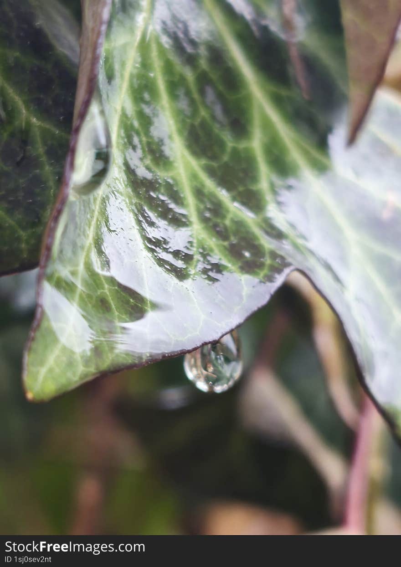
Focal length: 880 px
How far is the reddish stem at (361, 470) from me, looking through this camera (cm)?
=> Approximately 8.5cm.
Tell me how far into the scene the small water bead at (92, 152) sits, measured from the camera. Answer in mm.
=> 53mm from the camera.
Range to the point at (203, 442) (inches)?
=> Its depth is about 4.1in.
